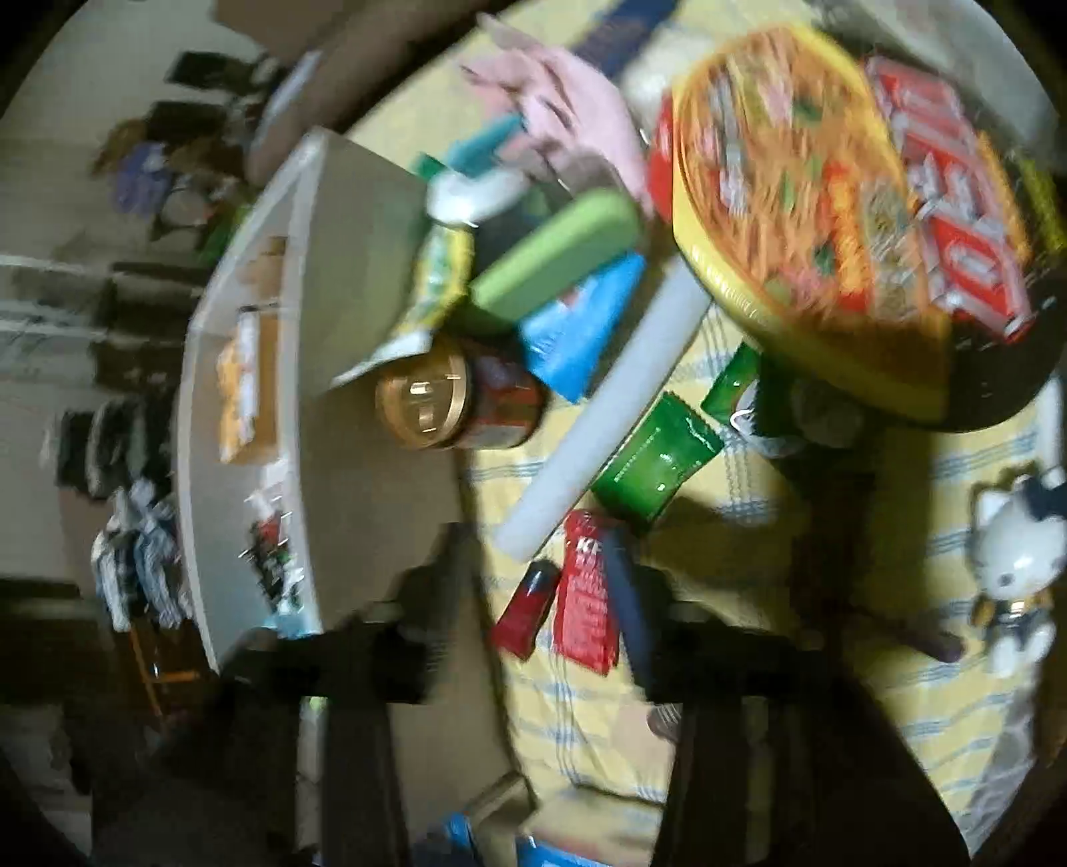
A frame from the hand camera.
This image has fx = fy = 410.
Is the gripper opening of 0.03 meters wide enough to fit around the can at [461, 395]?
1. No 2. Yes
1
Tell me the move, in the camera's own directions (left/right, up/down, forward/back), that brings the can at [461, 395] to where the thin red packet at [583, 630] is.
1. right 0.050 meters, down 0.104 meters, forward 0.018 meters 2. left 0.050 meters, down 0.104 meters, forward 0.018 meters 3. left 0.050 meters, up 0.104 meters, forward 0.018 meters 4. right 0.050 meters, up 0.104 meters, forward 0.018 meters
1
